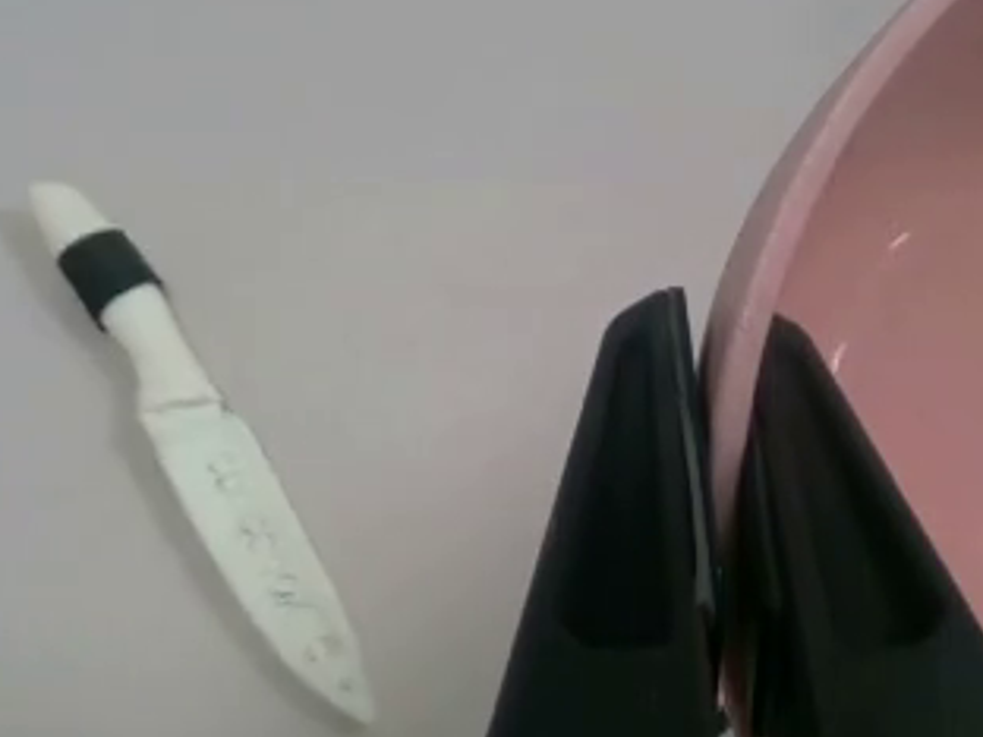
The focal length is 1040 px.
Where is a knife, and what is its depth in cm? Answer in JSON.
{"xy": [209, 486], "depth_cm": 29.8}
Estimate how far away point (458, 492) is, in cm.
33.4
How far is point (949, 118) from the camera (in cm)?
14.3
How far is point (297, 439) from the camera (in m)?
0.326
